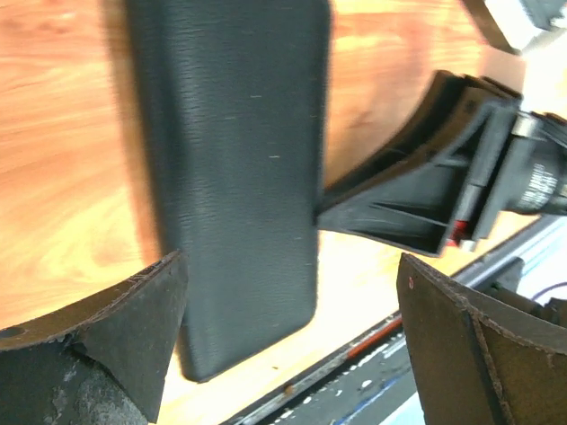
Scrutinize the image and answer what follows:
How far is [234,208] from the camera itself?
20.9 centimetres

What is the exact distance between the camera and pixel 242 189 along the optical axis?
208 mm

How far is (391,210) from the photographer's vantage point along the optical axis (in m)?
0.23

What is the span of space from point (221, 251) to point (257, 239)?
0.02 m

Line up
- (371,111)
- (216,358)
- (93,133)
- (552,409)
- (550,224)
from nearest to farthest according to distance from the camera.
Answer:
(552,409)
(93,133)
(216,358)
(371,111)
(550,224)

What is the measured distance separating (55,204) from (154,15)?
9.5 cm

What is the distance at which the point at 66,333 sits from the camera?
7.4 cm

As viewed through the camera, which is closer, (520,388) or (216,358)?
(520,388)

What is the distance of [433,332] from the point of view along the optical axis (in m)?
0.11

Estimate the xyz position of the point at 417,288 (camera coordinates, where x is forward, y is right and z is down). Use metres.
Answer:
(0.123, 0.043, 0.025)

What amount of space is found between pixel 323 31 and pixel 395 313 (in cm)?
29.4

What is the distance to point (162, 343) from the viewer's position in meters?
0.12

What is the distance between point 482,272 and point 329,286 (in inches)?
11.15

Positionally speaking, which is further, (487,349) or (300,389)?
(300,389)

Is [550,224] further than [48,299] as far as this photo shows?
Yes

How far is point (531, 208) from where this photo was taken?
0.762 feet

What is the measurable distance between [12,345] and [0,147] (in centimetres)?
13.1

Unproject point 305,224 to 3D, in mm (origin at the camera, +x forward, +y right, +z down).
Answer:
(243, 14, 7)

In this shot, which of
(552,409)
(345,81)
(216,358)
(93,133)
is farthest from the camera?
(345,81)

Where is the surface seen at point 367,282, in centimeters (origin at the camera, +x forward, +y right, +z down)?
(34.8, 7.6, 6.3)

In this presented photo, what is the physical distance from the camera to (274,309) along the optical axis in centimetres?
25.1

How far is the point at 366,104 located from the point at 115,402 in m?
0.24

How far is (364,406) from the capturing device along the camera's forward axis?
1.346 feet
